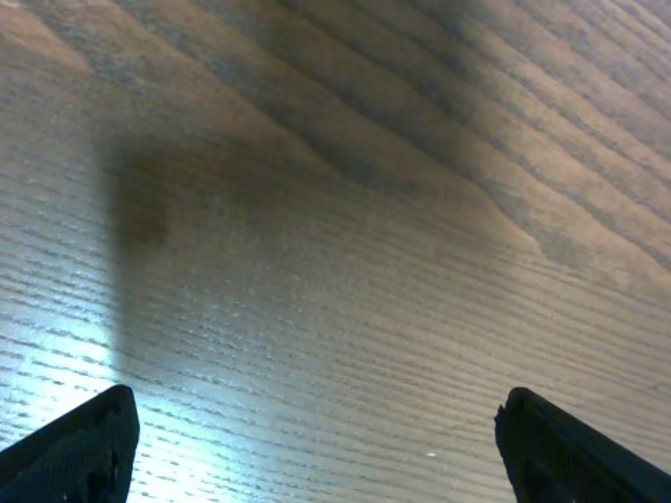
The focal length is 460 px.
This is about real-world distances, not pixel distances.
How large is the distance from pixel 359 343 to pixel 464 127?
0.270ft

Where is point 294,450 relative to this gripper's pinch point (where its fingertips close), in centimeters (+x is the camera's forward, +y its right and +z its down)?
(5.8, -0.9, 3.4)

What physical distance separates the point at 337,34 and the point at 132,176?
77 mm

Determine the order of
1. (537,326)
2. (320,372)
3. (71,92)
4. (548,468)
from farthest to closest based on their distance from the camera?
(537,326) → (320,372) → (71,92) → (548,468)

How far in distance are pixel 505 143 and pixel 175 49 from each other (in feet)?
0.374

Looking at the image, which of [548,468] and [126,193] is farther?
[126,193]

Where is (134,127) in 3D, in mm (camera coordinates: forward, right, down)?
(129, -59, -36)

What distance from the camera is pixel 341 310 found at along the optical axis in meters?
0.153

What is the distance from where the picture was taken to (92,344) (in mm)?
132

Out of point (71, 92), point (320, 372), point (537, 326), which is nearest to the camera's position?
point (71, 92)

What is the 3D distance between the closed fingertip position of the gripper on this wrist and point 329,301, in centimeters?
5.9

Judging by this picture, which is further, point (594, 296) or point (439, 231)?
point (594, 296)

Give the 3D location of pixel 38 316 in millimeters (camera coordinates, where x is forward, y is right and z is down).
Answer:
(127, -86, 19)

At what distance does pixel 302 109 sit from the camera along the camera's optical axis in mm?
143

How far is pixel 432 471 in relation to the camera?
0.555 feet

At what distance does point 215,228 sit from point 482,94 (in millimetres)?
102

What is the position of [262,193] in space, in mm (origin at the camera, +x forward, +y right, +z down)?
(142, -23, -18)

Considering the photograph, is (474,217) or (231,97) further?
(474,217)

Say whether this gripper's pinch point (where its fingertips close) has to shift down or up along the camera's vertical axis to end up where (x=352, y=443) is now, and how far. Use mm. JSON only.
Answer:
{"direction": "down", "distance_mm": 33}

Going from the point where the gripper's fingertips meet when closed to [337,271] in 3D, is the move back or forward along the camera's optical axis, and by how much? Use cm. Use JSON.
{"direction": "forward", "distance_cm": 5.6}

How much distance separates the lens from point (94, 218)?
12.9 centimetres

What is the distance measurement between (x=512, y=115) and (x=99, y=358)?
15.9cm

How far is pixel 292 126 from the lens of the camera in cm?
14.2

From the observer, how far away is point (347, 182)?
14.9cm

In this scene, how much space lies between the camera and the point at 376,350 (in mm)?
158

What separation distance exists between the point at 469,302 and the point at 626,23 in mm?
120

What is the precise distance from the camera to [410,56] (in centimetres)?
15.1
